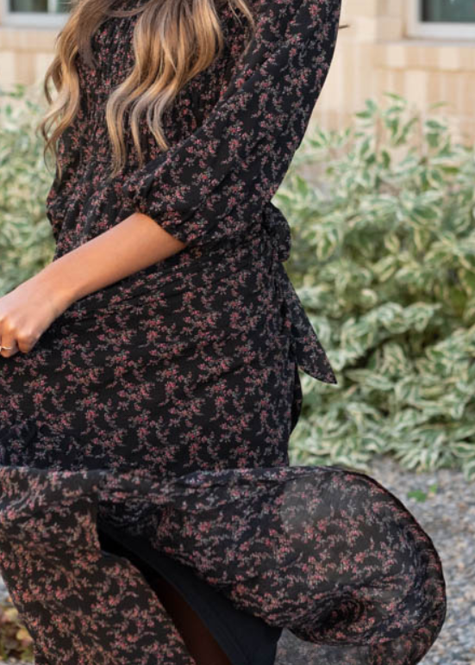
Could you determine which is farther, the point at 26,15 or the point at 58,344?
the point at 26,15

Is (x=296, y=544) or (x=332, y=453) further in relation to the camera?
(x=332, y=453)

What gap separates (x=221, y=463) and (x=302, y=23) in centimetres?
59

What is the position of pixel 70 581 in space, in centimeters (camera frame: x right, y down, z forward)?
(-22, 32, 226)

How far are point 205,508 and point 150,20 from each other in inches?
25.4

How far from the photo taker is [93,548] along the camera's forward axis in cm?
222

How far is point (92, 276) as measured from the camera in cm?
228

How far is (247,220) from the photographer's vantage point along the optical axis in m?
2.32

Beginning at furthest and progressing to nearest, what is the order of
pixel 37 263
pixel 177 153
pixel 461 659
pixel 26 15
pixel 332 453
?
pixel 26 15
pixel 37 263
pixel 332 453
pixel 461 659
pixel 177 153

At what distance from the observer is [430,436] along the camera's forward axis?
19.0 ft

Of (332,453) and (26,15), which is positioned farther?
(26,15)

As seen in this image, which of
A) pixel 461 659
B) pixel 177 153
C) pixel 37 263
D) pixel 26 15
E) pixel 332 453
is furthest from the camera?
pixel 26 15

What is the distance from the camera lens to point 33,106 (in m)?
7.93

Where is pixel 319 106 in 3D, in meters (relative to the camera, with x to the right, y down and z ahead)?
(0.35, -0.96, 7.49)

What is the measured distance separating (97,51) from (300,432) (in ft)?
11.8

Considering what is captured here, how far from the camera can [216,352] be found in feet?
7.73

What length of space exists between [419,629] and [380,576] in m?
0.15

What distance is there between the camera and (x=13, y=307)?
227 cm

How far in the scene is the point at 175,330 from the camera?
7.68 feet

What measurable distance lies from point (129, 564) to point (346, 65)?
526 centimetres

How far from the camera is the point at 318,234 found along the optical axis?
19.8 feet

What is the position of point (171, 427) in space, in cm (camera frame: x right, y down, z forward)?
(-9, 13, 235)

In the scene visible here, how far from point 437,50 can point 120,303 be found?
4.80 metres
